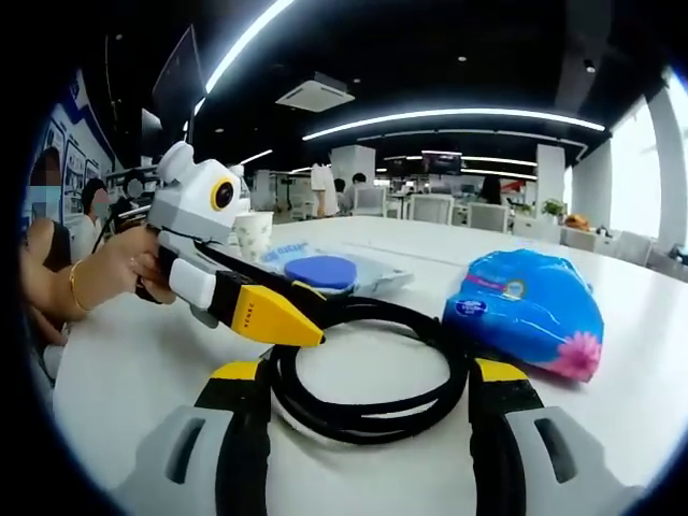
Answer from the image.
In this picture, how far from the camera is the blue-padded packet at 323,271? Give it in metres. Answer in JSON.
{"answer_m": 0.288}
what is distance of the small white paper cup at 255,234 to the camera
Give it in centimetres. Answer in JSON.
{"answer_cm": 34.3}
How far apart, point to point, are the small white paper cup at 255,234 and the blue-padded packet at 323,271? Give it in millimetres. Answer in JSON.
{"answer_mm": 149}
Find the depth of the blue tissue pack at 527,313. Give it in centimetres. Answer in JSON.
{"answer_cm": 13.2}
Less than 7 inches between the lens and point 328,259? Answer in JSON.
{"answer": false}
